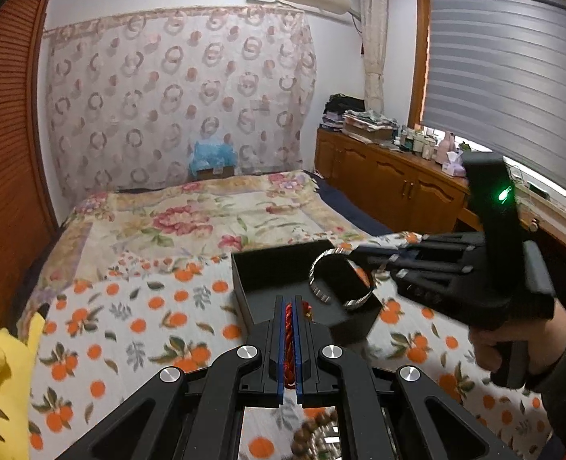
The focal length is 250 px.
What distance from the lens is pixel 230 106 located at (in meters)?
1.848

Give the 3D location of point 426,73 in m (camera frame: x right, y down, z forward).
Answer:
(1.154, -1.293, 1.474)

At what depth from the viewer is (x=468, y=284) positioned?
121 millimetres

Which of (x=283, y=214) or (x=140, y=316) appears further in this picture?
(x=283, y=214)

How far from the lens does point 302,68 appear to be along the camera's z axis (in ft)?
6.087

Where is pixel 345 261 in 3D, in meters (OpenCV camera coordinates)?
(0.074, 0.038, 0.287)

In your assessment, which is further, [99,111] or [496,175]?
[99,111]

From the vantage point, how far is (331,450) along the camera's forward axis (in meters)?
0.135

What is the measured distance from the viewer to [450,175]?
1.178 meters

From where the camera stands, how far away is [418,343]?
24.6 cm

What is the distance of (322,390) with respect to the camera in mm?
66

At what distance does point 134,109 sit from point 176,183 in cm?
74.2

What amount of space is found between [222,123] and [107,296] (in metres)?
1.916

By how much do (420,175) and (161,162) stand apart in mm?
1907

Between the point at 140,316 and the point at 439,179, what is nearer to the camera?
the point at 140,316

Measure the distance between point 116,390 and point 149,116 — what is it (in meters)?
1.977

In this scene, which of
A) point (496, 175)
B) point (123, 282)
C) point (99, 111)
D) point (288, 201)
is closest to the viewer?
point (496, 175)

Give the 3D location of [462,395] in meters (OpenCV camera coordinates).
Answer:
(0.201, 0.183, 0.175)

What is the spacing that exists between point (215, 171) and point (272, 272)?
1704mm

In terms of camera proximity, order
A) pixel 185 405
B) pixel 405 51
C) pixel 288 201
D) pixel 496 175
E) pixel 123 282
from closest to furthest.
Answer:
pixel 185 405 → pixel 496 175 → pixel 123 282 → pixel 288 201 → pixel 405 51

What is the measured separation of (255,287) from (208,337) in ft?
0.303

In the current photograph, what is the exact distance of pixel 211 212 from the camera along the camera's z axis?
1109mm

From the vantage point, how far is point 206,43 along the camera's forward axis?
148.1cm
